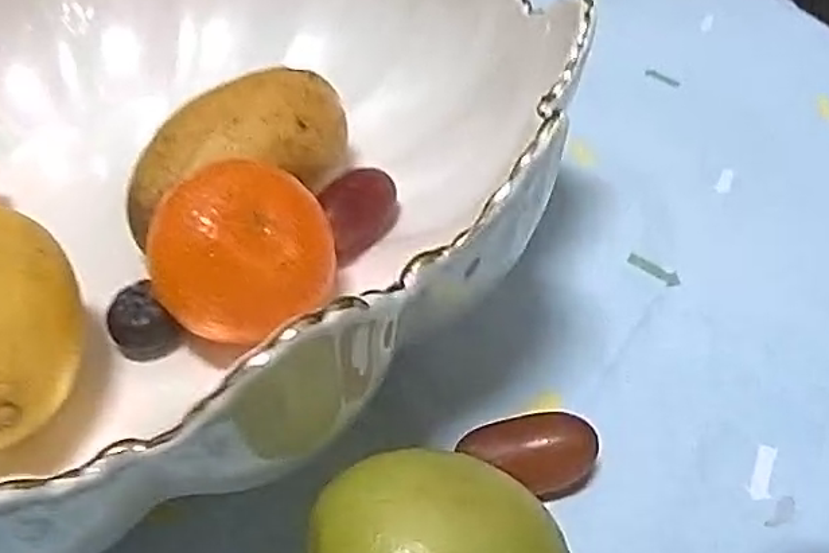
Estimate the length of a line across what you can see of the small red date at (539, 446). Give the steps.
Physical size ~ 2.3 cm
Opposite edges: (496, 421), (591, 476)
Apparent size = sqrt((591 - 496)**2 + (476 - 421)**2) = 110 px
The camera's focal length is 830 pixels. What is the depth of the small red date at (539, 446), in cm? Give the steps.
Depth = focal length * physical size / apparent size = 830 * 2.3 / 110 = 17.4 cm
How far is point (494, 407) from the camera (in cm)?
19.4
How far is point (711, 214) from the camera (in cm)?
24.0
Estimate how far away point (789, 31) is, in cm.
31.6
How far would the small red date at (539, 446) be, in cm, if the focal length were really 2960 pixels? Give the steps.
Depth = focal length * physical size / apparent size = 2960 * 2.3 / 110 = 61.9 cm
